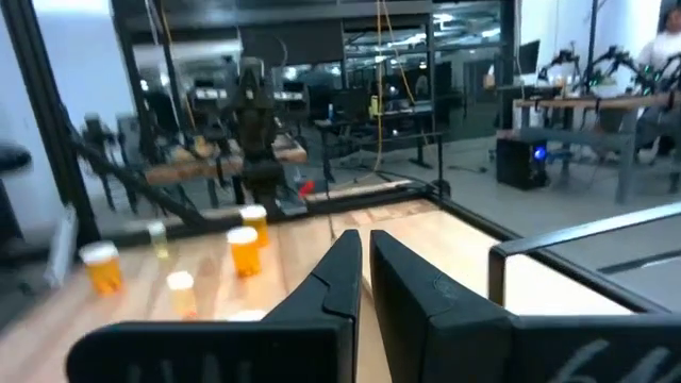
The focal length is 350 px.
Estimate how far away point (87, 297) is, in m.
0.524
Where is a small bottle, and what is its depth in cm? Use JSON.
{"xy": [154, 228], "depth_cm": 63.8}
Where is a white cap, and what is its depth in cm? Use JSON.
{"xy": [242, 235], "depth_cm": 53.6}
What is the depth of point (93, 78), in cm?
363.2
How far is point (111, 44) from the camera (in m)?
3.682
